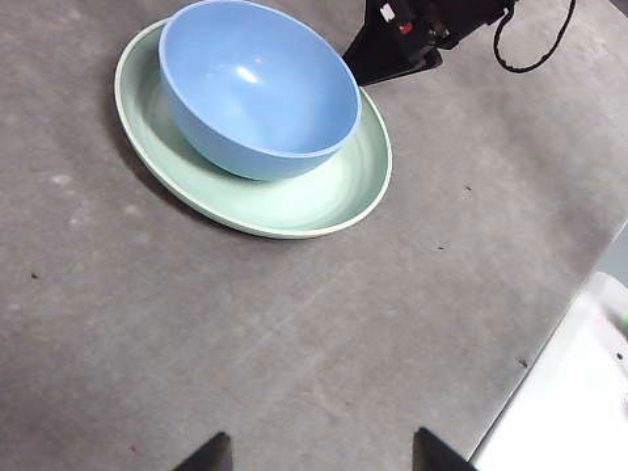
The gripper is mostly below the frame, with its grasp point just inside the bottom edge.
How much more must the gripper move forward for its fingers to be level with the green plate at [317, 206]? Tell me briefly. 32.1 cm ahead.
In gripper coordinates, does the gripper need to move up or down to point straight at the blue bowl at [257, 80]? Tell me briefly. It's up.
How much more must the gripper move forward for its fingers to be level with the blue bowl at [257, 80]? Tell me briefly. 37.3 cm ahead.
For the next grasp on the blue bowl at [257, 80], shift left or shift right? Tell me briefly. Left for the blue bowl at [257, 80].
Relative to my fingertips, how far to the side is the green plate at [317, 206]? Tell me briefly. Close to 0.6 cm to the left.
